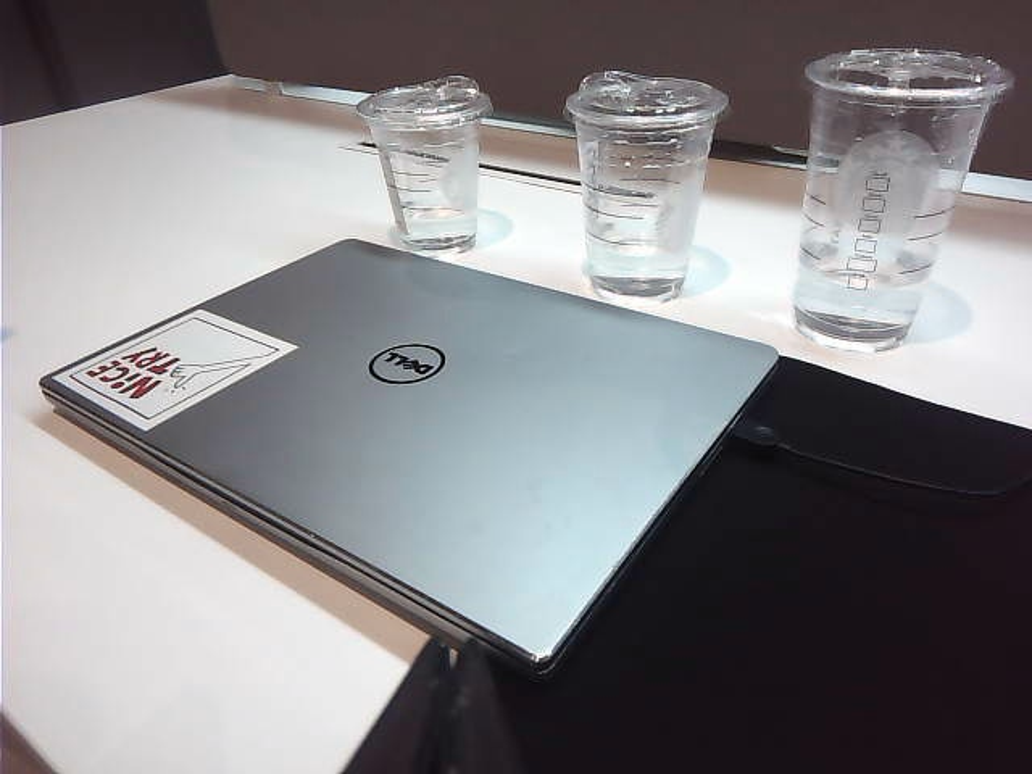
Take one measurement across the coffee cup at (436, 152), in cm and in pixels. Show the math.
Real size ~ 12.3 cm
Edges: (416, 83), (465, 249)
Size in pixels = sqrt((465 - 416)**2 + (249 - 83)**2) = 173 px
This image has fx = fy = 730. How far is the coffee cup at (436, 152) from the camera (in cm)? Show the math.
Distance from the camera = focal length * real size / size in pixels = 730 * 12.3 / 173 = 51.9 cm
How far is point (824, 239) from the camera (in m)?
0.395
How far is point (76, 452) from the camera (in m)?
0.362
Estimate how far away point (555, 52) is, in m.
0.764
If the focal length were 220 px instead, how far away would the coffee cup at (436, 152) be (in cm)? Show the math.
Distance from the camera = focal length * real size / size in pixels = 220 * 12.3 / 173 = 15.6 cm
